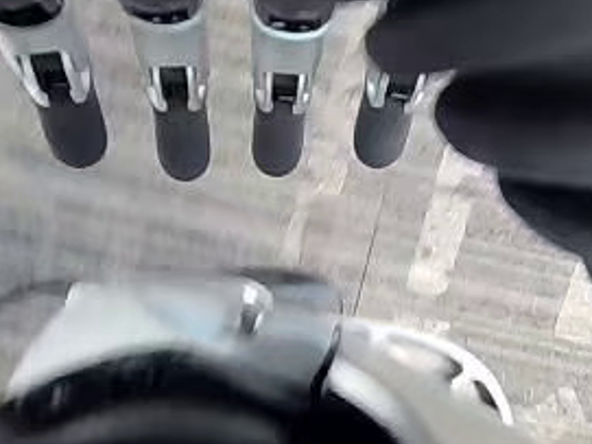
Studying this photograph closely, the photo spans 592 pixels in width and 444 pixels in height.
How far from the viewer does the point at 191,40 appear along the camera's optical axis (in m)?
0.157

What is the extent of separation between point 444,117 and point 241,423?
96 mm

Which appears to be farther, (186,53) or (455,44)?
(186,53)

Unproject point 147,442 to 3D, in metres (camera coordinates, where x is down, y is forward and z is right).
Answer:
(0.048, 0.143, -0.032)

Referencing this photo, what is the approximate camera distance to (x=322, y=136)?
0.705 meters

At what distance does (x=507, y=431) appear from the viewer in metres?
0.130

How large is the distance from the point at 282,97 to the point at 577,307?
21.98 inches

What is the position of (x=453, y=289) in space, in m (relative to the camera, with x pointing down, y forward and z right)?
(0.067, 0.643, 0.157)

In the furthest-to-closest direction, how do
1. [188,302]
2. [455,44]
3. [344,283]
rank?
[344,283] → [188,302] → [455,44]

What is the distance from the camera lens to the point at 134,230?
0.695 meters

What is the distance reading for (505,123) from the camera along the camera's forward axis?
0.069 metres

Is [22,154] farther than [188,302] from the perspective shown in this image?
Yes

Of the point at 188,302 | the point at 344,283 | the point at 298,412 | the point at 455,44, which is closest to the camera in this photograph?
the point at 455,44

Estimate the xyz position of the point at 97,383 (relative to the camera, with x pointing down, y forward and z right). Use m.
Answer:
(0.039, 0.159, -0.047)

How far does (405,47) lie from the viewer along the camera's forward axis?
0.251ft

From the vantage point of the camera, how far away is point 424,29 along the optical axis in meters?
0.071

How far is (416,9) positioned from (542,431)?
0.653m

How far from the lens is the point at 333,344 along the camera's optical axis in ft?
0.533

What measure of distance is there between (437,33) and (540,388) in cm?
63.8

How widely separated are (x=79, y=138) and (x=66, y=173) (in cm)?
55.6

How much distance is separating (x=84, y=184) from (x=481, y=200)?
1.333ft

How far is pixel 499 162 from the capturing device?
74mm
